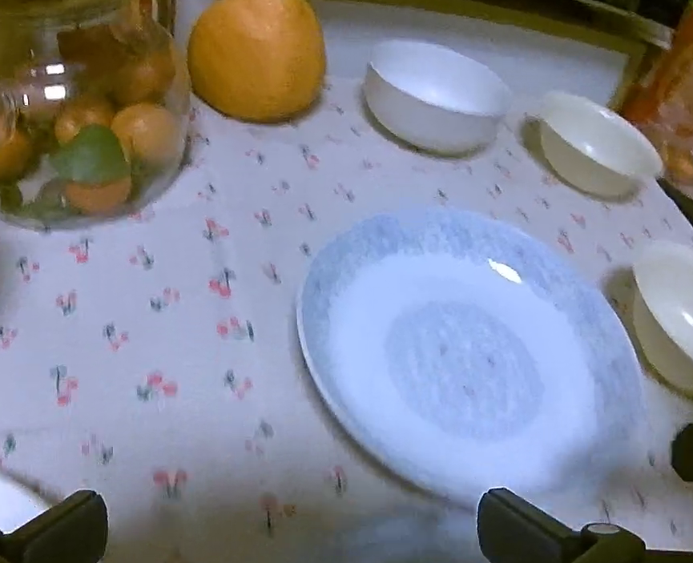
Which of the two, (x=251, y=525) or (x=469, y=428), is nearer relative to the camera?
(x=251, y=525)

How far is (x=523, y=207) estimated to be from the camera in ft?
1.290

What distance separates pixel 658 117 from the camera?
69.9cm

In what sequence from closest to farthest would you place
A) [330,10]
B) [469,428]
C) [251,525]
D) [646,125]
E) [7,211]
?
[251,525], [469,428], [7,211], [330,10], [646,125]

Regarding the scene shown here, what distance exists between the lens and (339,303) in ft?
0.916

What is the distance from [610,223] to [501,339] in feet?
0.615

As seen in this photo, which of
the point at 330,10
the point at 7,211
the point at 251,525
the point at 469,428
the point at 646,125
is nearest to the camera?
the point at 251,525

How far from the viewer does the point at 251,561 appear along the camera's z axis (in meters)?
0.194

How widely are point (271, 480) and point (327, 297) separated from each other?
92mm

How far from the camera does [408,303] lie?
295 millimetres

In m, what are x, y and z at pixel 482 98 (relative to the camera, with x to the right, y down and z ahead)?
(0.105, -0.140, 0.433)

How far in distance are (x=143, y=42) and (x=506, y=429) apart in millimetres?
268

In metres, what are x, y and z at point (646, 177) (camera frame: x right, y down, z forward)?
(0.226, -0.083, 0.404)

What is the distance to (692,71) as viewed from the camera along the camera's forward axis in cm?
65.6

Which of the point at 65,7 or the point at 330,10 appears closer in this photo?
the point at 65,7

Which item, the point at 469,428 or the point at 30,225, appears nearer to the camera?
the point at 469,428

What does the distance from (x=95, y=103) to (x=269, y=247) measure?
12.1 centimetres

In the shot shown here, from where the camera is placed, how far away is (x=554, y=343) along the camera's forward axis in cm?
29.9

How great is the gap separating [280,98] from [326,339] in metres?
0.185

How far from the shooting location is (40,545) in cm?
9.1

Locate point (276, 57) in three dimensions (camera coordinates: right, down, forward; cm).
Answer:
(-4.1, -14.1, 35.2)

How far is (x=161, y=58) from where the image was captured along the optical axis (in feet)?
1.010

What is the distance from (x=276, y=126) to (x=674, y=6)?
0.397 m
